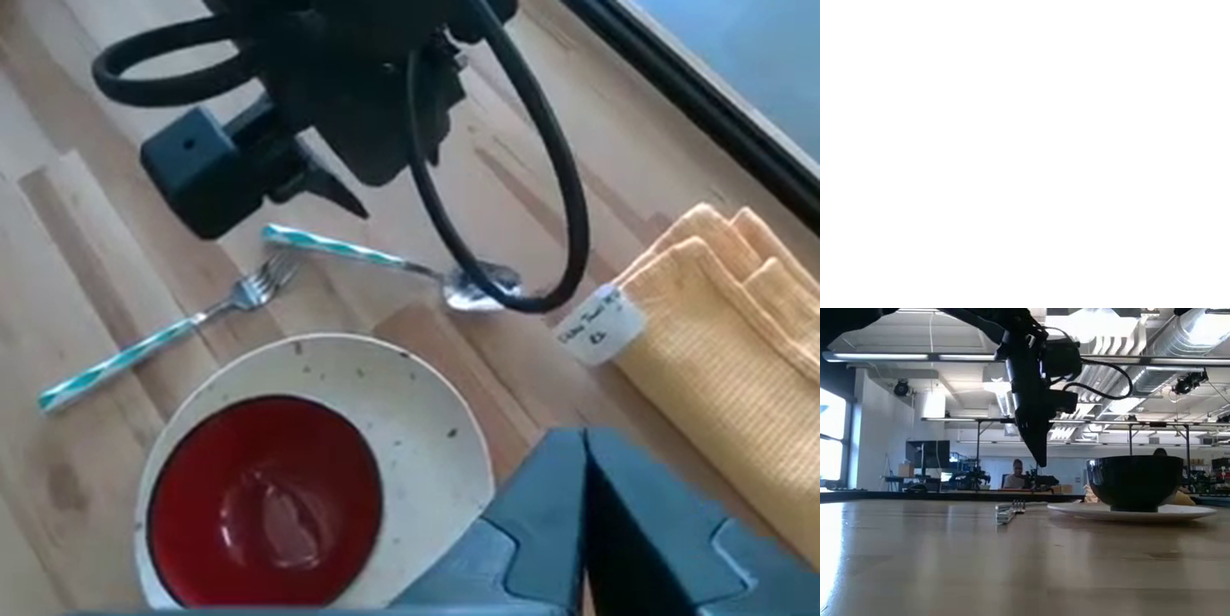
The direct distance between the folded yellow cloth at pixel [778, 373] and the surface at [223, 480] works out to 31.5 cm.
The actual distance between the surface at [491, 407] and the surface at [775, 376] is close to 16.9 cm.
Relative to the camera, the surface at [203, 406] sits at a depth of 47.1 cm.
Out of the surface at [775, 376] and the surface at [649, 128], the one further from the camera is the surface at [649, 128].
